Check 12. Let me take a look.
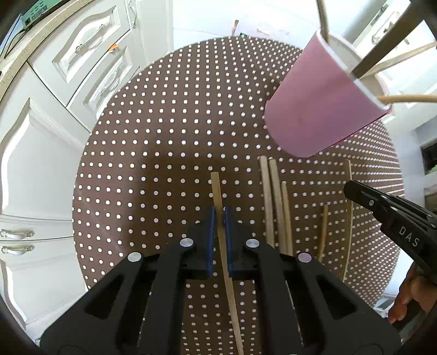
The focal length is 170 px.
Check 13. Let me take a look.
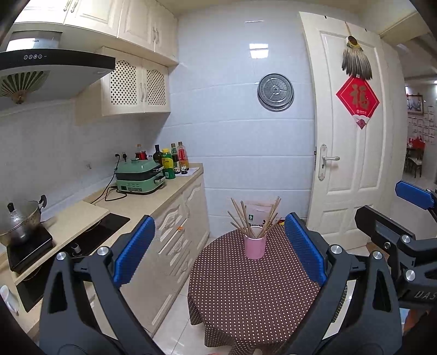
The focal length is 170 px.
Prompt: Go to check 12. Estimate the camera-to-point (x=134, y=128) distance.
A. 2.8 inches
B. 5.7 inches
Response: B. 5.7 inches

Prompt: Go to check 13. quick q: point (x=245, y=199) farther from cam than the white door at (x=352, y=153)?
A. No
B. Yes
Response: B. Yes

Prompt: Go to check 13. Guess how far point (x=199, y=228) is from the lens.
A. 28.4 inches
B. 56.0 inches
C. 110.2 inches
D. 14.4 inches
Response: B. 56.0 inches

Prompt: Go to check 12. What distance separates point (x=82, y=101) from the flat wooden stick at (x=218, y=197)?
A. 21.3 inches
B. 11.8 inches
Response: A. 21.3 inches

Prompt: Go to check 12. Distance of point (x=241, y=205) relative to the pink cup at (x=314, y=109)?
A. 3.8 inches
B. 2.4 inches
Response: A. 3.8 inches

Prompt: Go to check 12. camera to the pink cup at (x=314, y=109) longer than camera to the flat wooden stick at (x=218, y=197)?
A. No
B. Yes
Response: A. No

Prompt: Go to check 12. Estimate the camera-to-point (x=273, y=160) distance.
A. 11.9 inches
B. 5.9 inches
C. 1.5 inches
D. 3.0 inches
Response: B. 5.9 inches

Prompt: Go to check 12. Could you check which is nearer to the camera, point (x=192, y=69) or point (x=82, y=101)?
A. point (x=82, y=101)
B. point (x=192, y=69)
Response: B. point (x=192, y=69)

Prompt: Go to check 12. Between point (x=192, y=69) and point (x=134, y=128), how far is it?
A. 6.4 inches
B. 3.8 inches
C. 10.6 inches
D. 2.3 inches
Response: B. 3.8 inches

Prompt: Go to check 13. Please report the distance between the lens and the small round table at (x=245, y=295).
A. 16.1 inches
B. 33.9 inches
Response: A. 16.1 inches

